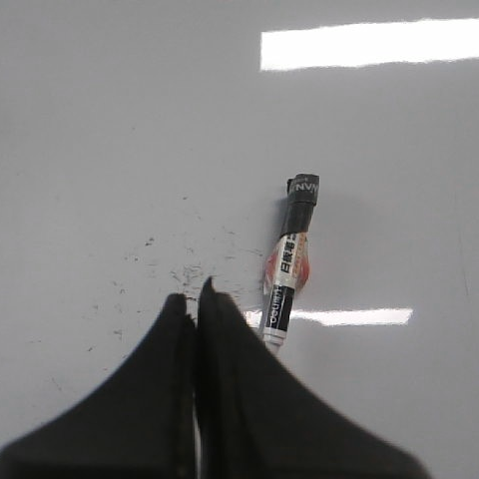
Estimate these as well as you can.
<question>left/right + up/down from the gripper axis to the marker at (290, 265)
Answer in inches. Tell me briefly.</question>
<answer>Move 2.4 in to the right and 2.7 in down.</answer>
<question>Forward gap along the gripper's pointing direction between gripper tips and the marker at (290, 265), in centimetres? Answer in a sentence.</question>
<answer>In the pointing direction, the distance still to close between the jaws and the marker at (290, 265) is 18.9 cm.</answer>
